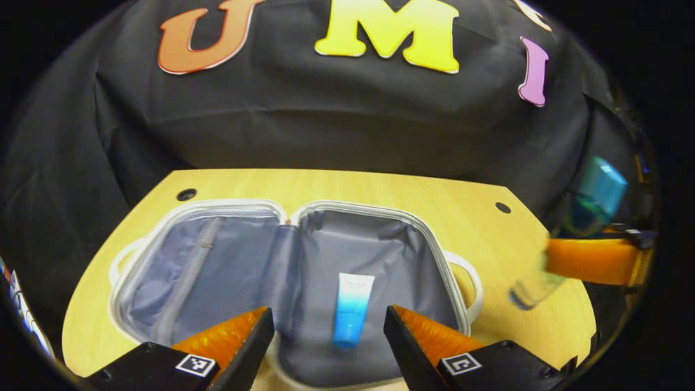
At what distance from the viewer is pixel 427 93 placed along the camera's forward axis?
18.75 inches

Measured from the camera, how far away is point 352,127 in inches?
20.62

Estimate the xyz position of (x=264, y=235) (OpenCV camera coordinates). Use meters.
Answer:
(-0.116, 0.062, 0.295)

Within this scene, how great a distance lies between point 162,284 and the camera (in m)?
0.18

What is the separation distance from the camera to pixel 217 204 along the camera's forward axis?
12.30 inches

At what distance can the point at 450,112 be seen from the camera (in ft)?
1.67

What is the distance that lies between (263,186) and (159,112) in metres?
0.41

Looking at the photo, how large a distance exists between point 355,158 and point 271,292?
0.45 m

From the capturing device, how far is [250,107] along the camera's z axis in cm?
46.8

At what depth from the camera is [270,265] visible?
227mm

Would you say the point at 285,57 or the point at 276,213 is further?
the point at 285,57

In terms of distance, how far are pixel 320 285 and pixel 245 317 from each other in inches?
6.78

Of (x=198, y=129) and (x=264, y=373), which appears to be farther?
(x=198, y=129)

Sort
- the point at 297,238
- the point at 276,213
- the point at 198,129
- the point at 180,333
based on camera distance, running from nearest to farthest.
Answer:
the point at 180,333 < the point at 297,238 < the point at 276,213 < the point at 198,129

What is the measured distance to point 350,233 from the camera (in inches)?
14.41

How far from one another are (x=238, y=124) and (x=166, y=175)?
32.1 centimetres

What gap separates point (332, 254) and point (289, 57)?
19.14 inches

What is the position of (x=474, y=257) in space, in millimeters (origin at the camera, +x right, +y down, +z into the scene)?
(251, 128, 371)

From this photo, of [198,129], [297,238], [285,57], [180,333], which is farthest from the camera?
[198,129]

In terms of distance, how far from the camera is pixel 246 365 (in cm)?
6.8

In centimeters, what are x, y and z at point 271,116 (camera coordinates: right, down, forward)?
(-17.8, -22.1, 48.8)

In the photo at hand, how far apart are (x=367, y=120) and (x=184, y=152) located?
1.660 ft

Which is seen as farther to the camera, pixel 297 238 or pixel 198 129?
pixel 198 129
